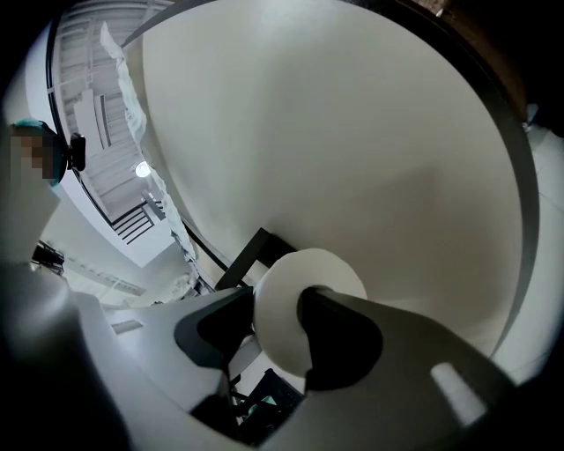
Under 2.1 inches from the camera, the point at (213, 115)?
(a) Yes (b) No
b
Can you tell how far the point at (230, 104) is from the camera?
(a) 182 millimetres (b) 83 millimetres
b
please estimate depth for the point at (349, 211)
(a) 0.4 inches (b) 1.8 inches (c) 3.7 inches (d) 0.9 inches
c
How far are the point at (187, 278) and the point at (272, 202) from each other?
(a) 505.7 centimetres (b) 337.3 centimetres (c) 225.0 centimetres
b
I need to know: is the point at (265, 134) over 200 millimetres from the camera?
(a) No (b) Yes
a
